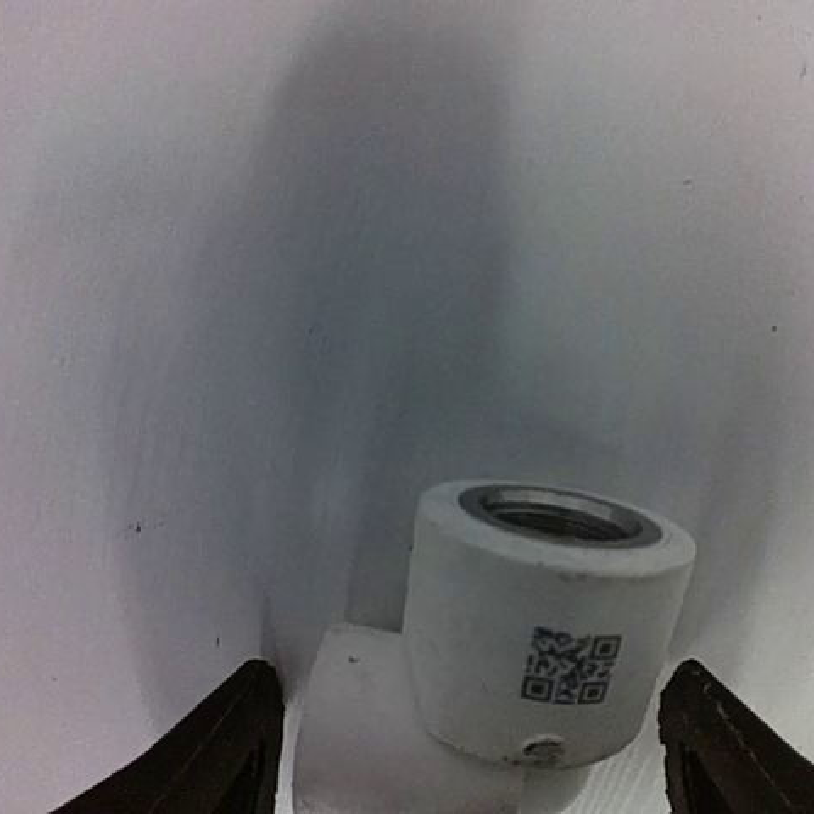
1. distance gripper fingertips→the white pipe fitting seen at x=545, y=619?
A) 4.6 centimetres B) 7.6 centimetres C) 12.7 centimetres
A)
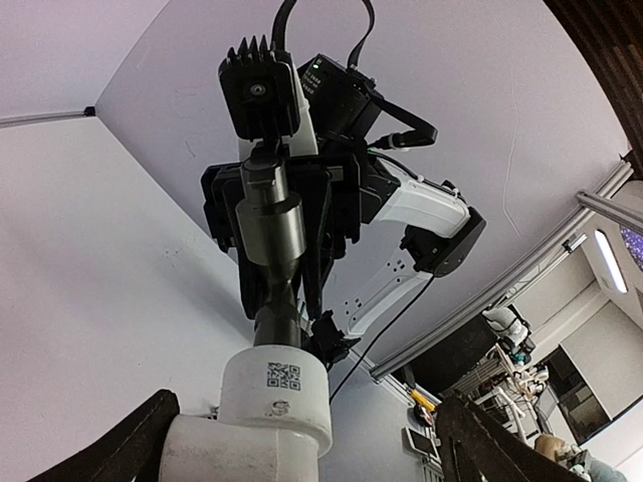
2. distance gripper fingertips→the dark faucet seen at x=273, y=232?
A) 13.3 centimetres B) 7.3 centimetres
B)
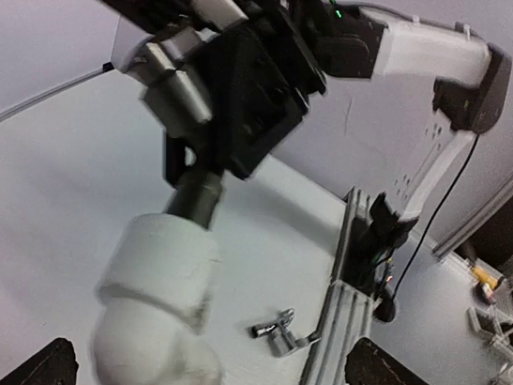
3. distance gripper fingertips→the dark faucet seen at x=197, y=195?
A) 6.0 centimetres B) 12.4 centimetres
A)
